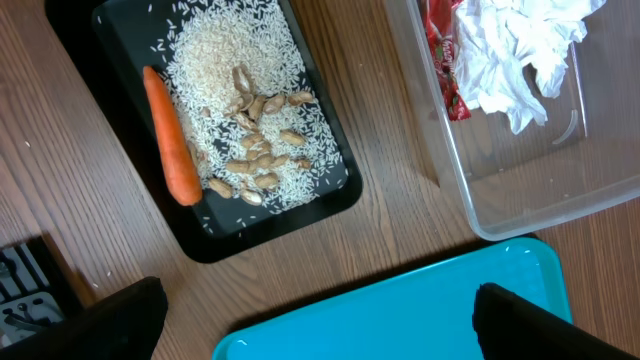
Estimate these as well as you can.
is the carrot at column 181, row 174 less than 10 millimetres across no
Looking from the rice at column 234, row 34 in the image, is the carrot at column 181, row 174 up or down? down
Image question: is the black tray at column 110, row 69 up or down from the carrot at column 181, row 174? up
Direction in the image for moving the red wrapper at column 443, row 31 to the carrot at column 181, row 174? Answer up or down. down
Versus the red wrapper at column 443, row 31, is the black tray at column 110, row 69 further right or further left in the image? left
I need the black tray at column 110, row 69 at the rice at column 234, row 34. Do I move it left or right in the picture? right
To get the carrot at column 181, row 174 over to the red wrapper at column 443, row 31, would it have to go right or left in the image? right
